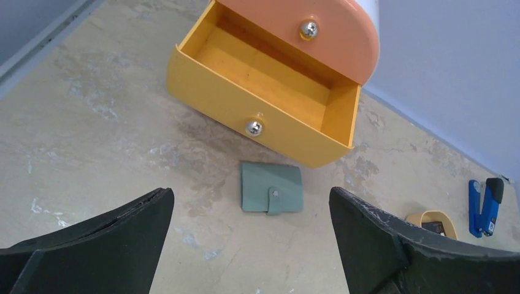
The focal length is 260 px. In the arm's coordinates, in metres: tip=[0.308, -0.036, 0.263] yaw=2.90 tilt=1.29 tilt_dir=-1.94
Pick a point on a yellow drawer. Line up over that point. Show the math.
Yellow drawer: at (243, 76)
Where the gripper would land: (183, 239)
Gap right in the picture ~ 0.039 m
Gap up in the picture ~ 0.208 m
Picture right, in the arm's axes = (cos(yaw), sin(yaw)) = (cos(2.90), sin(2.90)) = (-0.971, 0.239)
Picture up, in the arm's axes = (-sin(yaw), cos(yaw)) = (-0.239, -0.971)
Move = gap right * picture right + gap up * picture up = 0.039 * (-0.971, 0.239) + 0.208 * (-0.239, -0.971) = (-0.088, -0.193) m
Goal = tip + move = (0.308, -0.036) + (-0.088, -0.193) = (0.220, -0.229) m
Distance to move = sqrt((-0.088)**2 + (-0.193)**2) = 0.212 m
Lined up to begin with (within 0.02 m)? 0.212 >= 0.02, so no
